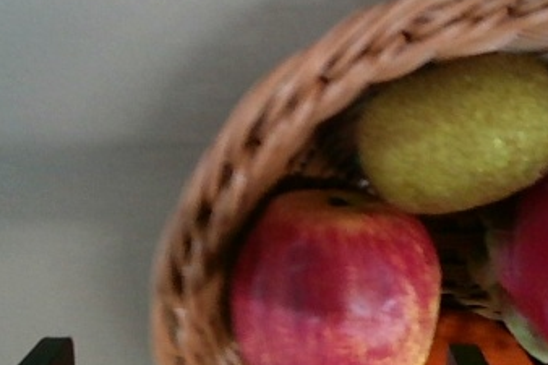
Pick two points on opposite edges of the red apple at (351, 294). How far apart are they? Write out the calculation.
Actual size ≈ 6.7 cm
Endpoints: (230, 287), (438, 299)
Apparent size = √((438 - 230)² + (299 - 287)²) = 208 px
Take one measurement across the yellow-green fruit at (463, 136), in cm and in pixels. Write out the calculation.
Actual size ≈ 4.4 cm
Endpoints: (445, 63), (481, 205)
Apparent size = √((481 - 445)² + (205 - 63)²) = 146 px
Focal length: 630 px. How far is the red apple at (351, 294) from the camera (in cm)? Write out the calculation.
Depth = focal length × actual size / apparent size = 630 × 6.7 / 208 = 20.3 cm
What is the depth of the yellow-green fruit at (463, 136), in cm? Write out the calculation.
Depth = focal length × actual size / apparent size = 630 × 4.4 / 146 = 19.0 cm
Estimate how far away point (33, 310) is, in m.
0.28
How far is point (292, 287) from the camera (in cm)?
19.2
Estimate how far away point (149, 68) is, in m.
0.24
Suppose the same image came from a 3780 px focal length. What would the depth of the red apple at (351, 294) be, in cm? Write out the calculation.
Depth = focal length × actual size / apparent size = 3780 × 6.7 / 208 = 121.8 cm
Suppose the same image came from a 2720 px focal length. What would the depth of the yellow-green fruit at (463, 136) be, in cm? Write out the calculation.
Depth = focal length × actual size / apparent size = 2720 × 4.4 / 146 = 82.0 cm
